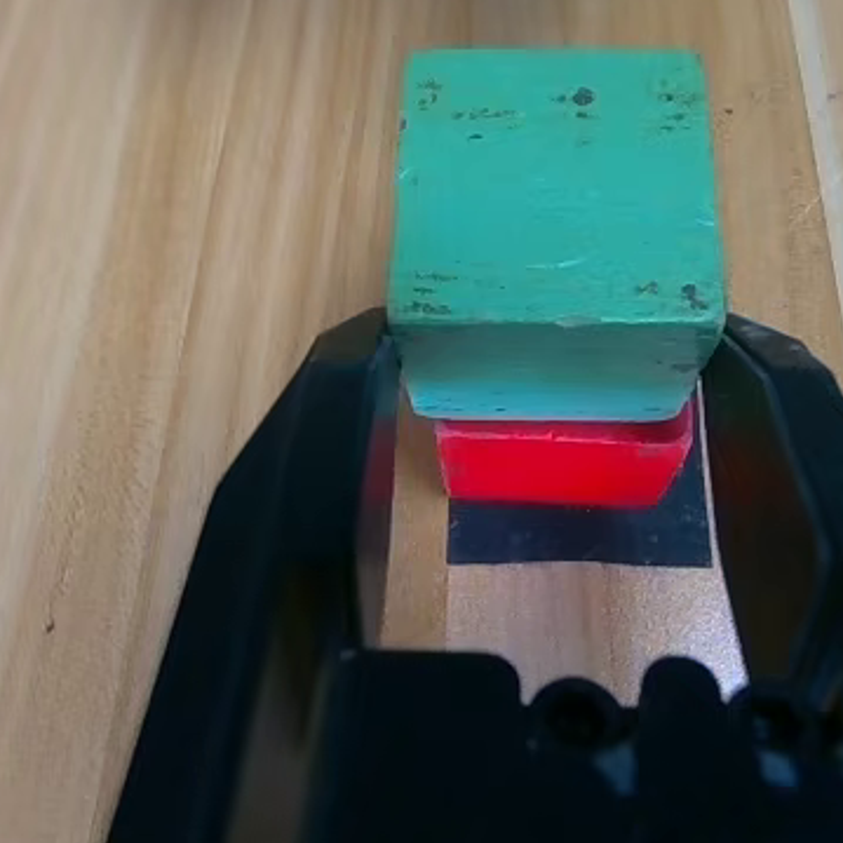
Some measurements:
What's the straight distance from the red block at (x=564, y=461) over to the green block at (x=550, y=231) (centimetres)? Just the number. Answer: 5.5
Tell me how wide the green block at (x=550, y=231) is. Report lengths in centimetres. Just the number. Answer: 3.7
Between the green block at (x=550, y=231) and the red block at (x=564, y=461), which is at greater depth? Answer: red block
